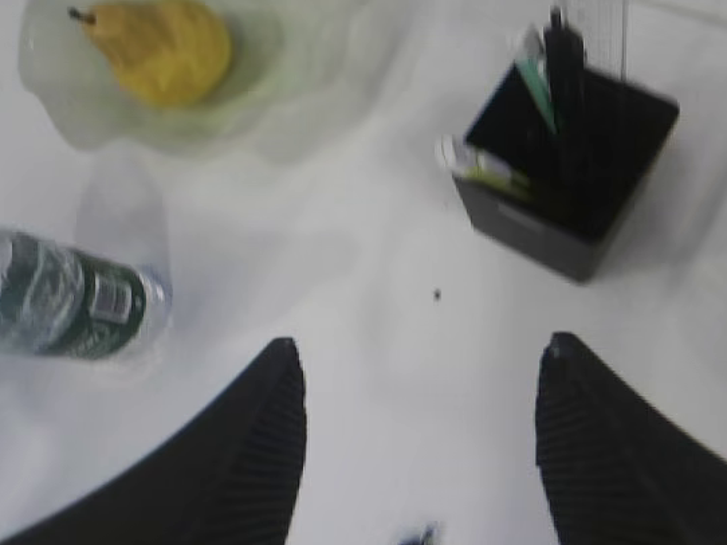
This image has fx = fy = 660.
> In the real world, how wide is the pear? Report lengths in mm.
77 millimetres.
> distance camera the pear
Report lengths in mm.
396 millimetres.
